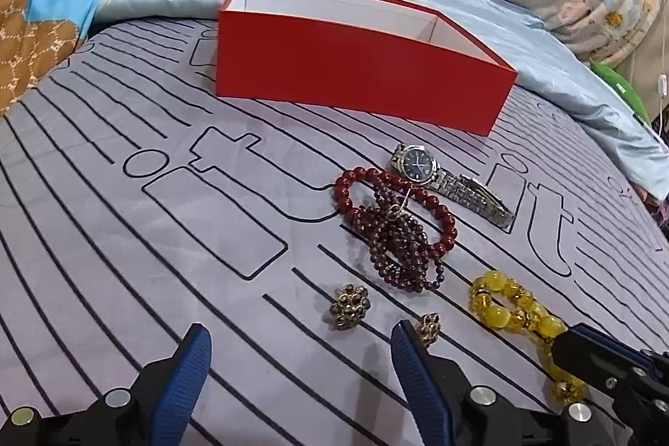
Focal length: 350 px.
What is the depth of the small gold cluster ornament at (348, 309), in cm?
14.1
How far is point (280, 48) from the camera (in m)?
0.213
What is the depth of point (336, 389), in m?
0.121
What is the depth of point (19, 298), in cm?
11.7
